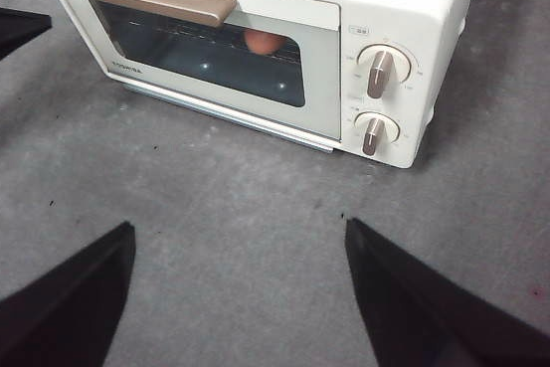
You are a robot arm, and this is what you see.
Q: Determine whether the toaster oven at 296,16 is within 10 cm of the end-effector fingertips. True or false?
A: False.
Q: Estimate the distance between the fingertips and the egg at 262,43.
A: I'd put it at 30.0 cm.
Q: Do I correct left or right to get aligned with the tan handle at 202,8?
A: Pretty sure it's left.
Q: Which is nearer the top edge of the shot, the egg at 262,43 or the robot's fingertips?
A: The egg at 262,43 is nearer the top of the shot than the robot's fingertips.
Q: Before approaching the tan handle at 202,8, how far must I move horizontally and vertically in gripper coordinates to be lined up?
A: Move 2.8 cm left and 3.4 cm up.
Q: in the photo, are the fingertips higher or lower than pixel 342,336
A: The fingertips are higher in the photo.
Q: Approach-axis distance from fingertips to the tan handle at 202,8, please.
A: It's 23.4 cm.
